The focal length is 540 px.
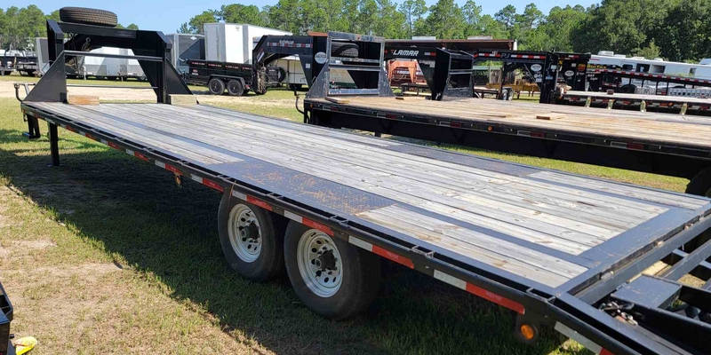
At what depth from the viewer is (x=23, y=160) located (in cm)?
891

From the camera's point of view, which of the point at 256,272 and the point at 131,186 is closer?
the point at 256,272

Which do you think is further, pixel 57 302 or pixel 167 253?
pixel 167 253

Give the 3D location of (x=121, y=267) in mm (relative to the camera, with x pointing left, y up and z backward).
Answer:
(2023, -779, -4684)

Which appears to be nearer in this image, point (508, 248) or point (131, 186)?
point (508, 248)

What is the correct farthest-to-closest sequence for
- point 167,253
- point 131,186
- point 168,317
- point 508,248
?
point 131,186
point 167,253
point 168,317
point 508,248

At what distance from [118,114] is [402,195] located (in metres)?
5.61

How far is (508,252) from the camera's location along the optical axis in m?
2.72

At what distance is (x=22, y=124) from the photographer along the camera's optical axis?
1277cm

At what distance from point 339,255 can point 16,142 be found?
9.49 metres

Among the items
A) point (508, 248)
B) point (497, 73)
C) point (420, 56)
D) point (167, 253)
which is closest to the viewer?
point (508, 248)

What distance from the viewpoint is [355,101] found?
9.70 m

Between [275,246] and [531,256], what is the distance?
201 centimetres

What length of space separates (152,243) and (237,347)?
7.26 feet

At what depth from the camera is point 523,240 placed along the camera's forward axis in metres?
2.91

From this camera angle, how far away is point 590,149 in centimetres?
606

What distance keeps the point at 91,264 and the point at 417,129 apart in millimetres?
4987

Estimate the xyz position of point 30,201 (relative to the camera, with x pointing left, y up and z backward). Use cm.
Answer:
(393, -30, -656)

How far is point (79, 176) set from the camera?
8.04 metres

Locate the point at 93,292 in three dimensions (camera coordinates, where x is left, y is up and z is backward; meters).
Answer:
(2.03, -0.89, -4.20)

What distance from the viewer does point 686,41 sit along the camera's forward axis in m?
61.1

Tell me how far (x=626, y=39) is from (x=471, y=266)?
244 feet

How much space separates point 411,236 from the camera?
294 cm
